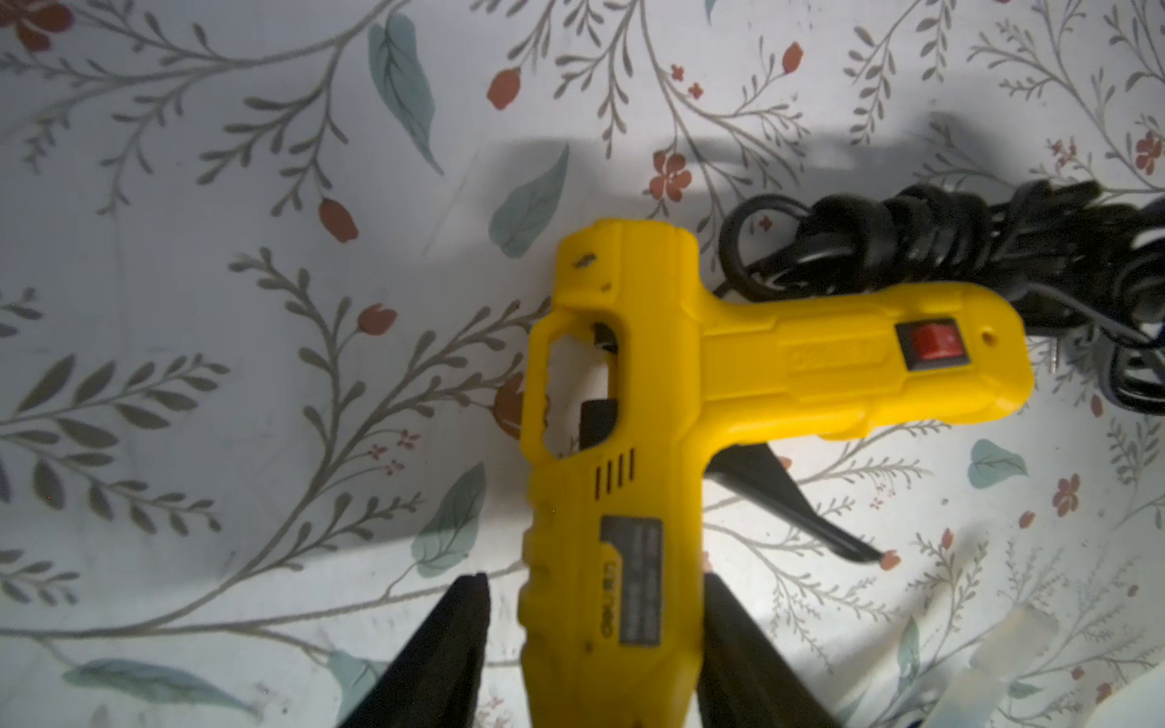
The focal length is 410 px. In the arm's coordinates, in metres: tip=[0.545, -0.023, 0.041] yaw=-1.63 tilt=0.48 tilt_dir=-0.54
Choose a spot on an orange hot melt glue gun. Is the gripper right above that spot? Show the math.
Orange hot melt glue gun: pixel (726, 375)
Spot straight below the gripper: (582, 594)
Gap right in the picture ≈ 0.030 m
Gap up in the picture ≈ 0.048 m
Picture right, in the arm's axes = (cos(yaw), sin(yaw)) = (cos(-1.63), sin(-1.63)) = (-0.059, -0.998)
Picture up, in the arm's axes = (-sin(yaw), cos(yaw)) = (0.998, -0.059)
Move = gap right × picture right + gap up × picture up = 0.030 × (-0.059, -0.998) + 0.048 × (0.998, -0.059) = (0.046, -0.033) m
New position = tip + move = (0.545, -0.023) + (0.046, -0.033) = (0.591, -0.056) m
Distance to move = √(0.046² + (-0.033)²) = 0.057 m
Lined up (within 0.02 m)? 0.057 ≥ 0.02, so no
